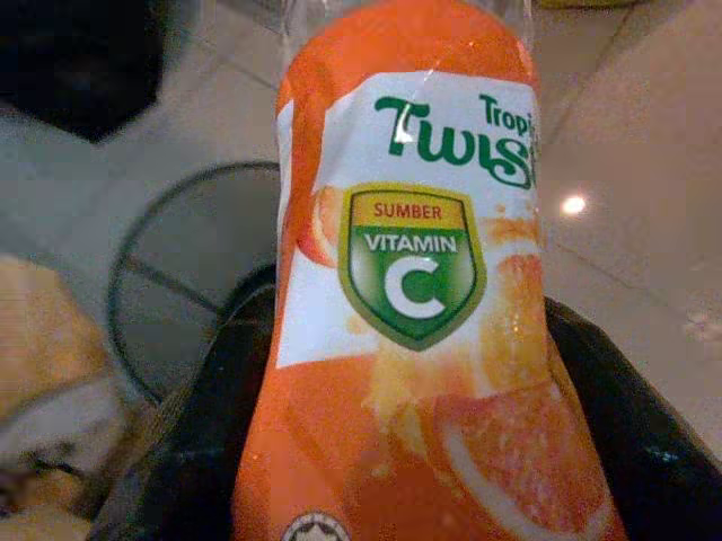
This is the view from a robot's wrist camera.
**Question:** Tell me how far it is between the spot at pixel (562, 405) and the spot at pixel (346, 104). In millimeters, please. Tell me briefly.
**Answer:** Straight line: 56 mm.

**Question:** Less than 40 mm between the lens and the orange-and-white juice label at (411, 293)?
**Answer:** no

